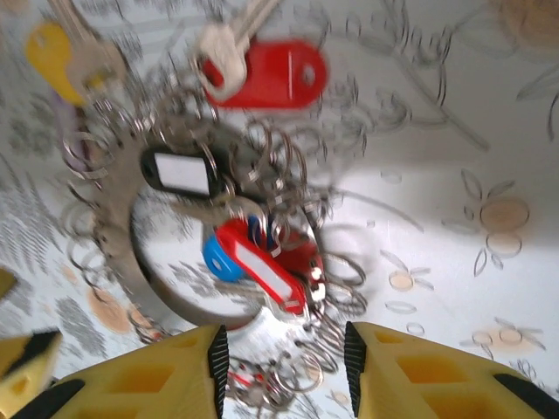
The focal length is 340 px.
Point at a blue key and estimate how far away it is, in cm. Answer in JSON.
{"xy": [220, 264], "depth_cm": 16.3}
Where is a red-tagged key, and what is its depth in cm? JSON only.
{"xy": [288, 70], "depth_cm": 11.4}
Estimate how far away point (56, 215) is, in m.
0.23
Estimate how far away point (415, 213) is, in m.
0.12
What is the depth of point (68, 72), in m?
0.16
